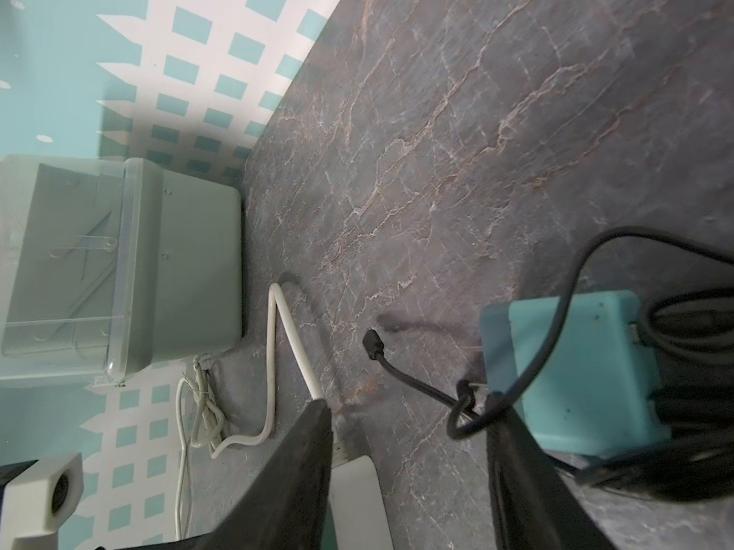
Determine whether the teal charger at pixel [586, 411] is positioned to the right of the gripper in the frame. Yes.
